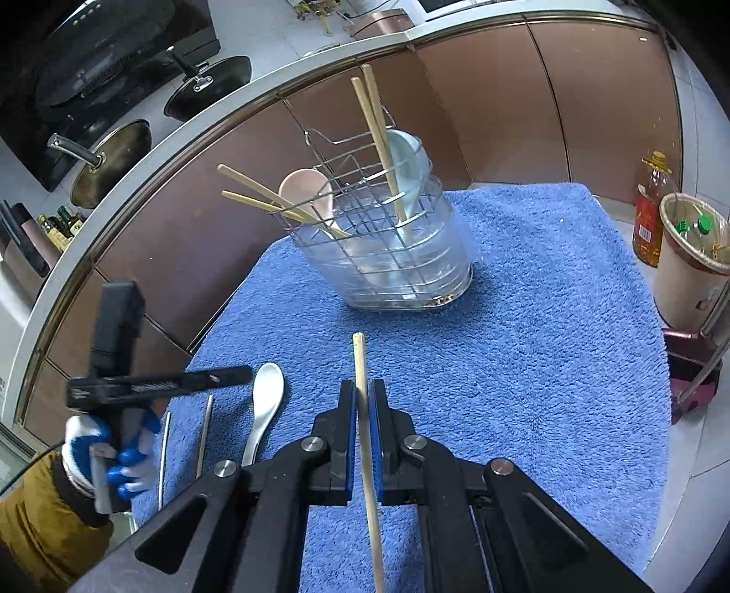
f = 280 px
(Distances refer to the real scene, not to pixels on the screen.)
The estimated distance from the point at (x=461, y=369) to the point at (x=256, y=433) is 8 inches.
The depth of the point at (x=471, y=295) is 9 inches.
The point at (x=256, y=433) sits 9 inches from the camera.
The depth of the point at (x=570, y=324) is 7 inches.
Relative to the camera, the point at (x=216, y=296) is deeper than the point at (x=342, y=358) by 12 inches.
The depth at the point at (x=461, y=369) is 8 inches.
